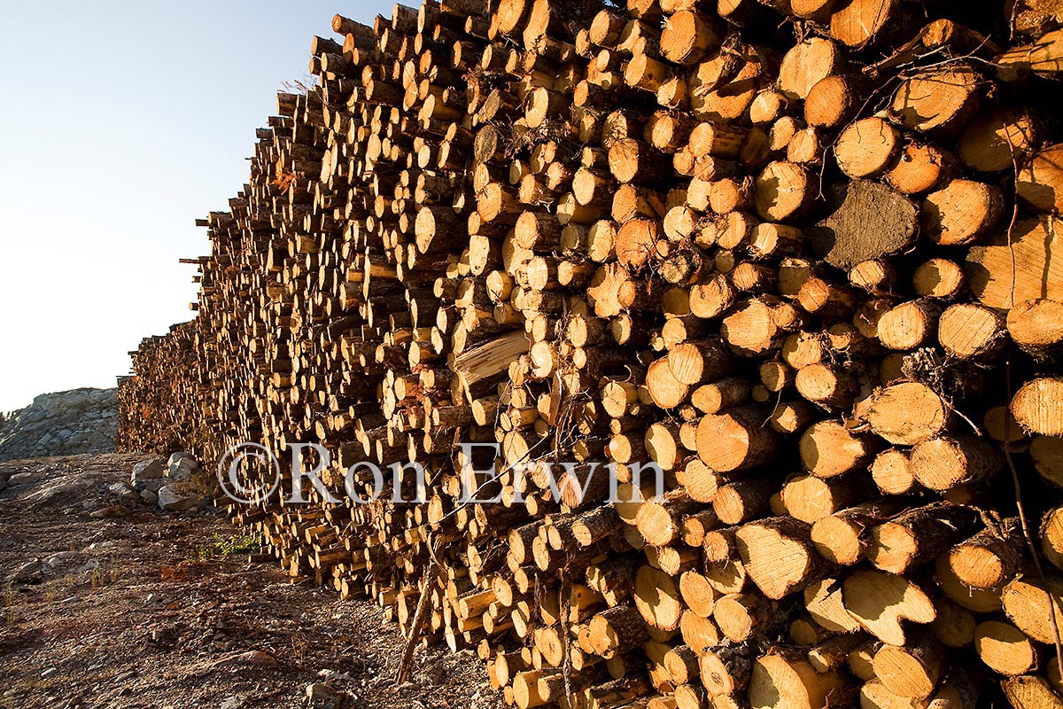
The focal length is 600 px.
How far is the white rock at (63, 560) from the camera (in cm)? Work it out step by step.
Endpoints: (46, 563), (77, 552)
True span ≈ 28.6 cm
Span in the image = √((77 − 46)² + (563 − 552)²) = 33 px
Depth = focal length × true span ÷ span in the image = 600 × 28.6 ÷ 33 = 520.0 cm
